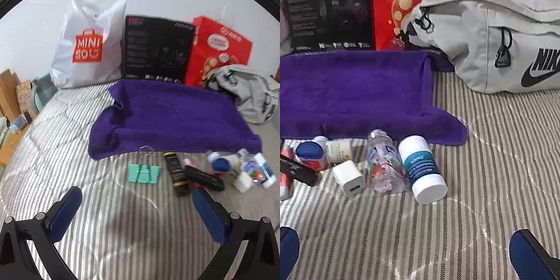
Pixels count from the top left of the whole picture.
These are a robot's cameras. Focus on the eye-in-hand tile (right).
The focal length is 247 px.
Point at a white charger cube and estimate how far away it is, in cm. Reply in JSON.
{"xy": [350, 182], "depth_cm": 26.4}
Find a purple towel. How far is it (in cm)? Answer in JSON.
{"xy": [340, 90], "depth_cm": 41.1}
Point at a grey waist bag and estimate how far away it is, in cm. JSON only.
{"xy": [508, 40], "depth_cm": 33.2}
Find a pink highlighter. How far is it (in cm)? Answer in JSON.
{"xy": [282, 181], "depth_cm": 27.8}
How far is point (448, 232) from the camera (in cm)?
24.4
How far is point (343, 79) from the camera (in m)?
0.436
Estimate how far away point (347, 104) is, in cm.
38.3
